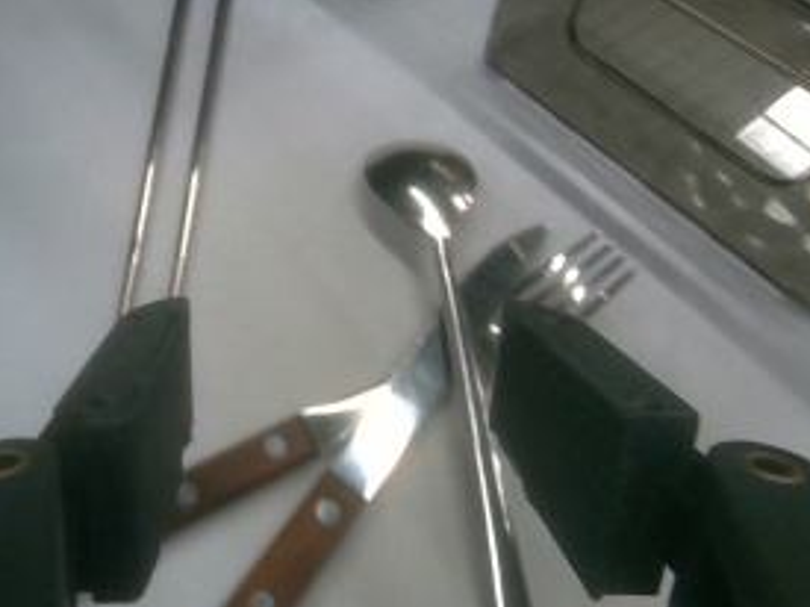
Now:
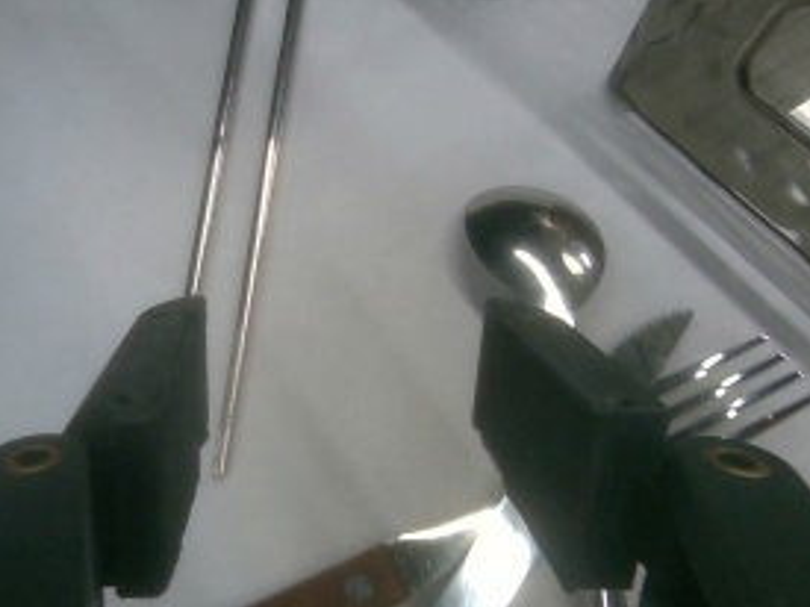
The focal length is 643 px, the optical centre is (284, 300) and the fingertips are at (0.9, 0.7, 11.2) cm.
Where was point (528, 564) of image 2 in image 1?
[414, 425]
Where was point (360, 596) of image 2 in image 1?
[276, 452]
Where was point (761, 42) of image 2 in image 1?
[578, 7]
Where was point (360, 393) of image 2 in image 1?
[281, 304]
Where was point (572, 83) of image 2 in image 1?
[456, 60]
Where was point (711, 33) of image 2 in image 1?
[547, 5]
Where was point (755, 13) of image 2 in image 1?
out of view
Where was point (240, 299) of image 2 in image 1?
[178, 237]
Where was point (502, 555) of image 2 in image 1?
[391, 422]
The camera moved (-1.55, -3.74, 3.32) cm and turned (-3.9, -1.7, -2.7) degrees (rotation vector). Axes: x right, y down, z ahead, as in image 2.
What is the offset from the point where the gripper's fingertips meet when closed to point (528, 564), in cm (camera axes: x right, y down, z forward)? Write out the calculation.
In image 1: (414, 425)
Lens distortion: small
With the camera's turn undone = (414, 425) rotated by (3.9, 1.7, 2.7) degrees = (427, 387)
Parallax in y = 387 − 564 = -177 px
Pixels from centre = 387 − 300 = 87 px
Depth = (focal length × move down − pixels from centre × move ahead) ÷ parallax = (643 × (-3.74) − 87 × 3.32) ÷ (-177) = (-2404.82 − 288.84) ÷ (-177) = -2693.66 ÷ (-177) = 15.2 cm
Right of the camera = (x − centre x) × depth ÷ focal length = (528 − 284) × 15.2 ÷ 643 = 5.8 cm
Down from the camera = (y − centre y) × depth ÷ focal length = (564 − 300) × 15.2 ÷ 643 = 6.2 cm
Offset = (right, down, depth) − fingertips = (5.8, 6.2, 15.2) − (0.9, 0.7, 11.2) = (4.9, 5.5, 4.0) cm
Between the fingers? no
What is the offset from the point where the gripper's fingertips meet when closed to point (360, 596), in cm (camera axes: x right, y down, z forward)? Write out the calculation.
In image 1: (276, 452)
Lens distortion: small
With the camera's turn undone = (276, 452) rotated by (3.9, 1.7, 2.7) degrees = (289, 406)
Parallax in y = 406 − 596 = -190 px
Pixels from centre = 406 − 300 = 106 px
Depth = (focal length × move down − pixels from centre × move ahead) ÷ parallax = (643 × (-3.74) − 106 × 3.32) ÷ (-190) = (-2404.82 − 351.92) ÷ (-190) = -2756.74 ÷ (-190) = 14.5 cm
Right of the camera = (x − centre x) × depth ÷ focal length = (360 − 284) × 14.5 ÷ 643 = 1.7 cm
Down from the camera = (y − centre y) × depth ÷ focal length = (596 − 300) × 14.5 ÷ 643 = 6.7 cm
Offset = (right, down, depth) − fingertips = (1.7, 6.7, 14.5) − (0.9, 0.7, 11.2) = (0.8, 6.0, 3.3) cm
Between the fingers? no
